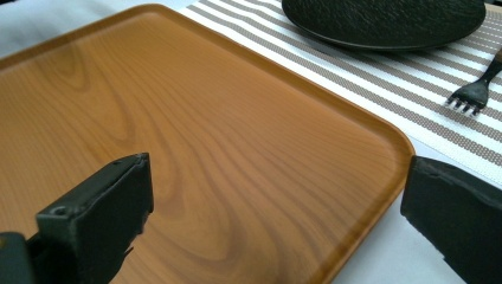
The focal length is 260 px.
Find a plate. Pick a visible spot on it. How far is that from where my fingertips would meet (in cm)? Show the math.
Where the fingertips would meet: at (270, 156), depth ≈ 11.2 cm
Plate: at (384, 20), depth ≈ 28.9 cm
Ahead = object depth - fingertip depth = 28.9 - 11.2 = 17.7 cm
Right of the fingertips ≈ 14.2 cm
Down from the fingertips ≈ -14.4 cm
Straight-line distance = √(ahead² + right² + down²) = √(17.7² + 14.2² + (-14.4)²) = 26.9 cm
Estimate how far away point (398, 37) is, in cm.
25.9
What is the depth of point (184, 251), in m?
0.149
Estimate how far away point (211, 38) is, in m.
0.289
